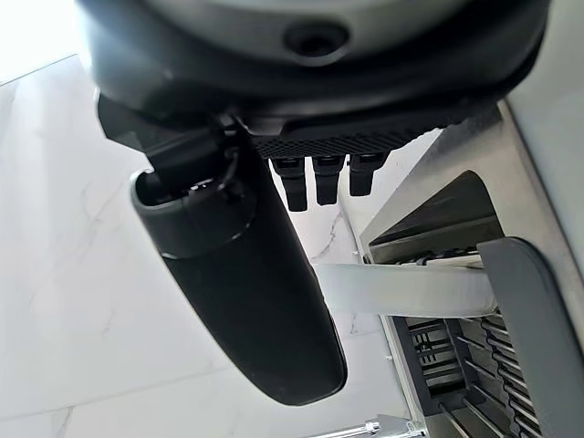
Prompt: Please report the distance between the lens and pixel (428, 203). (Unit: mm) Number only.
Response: 161

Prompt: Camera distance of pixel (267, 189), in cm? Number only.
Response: 6.5

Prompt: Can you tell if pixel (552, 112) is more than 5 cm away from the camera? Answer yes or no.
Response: Yes

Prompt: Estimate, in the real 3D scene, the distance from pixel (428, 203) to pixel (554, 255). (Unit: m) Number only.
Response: 0.070

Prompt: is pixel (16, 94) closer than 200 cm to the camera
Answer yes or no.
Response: Yes

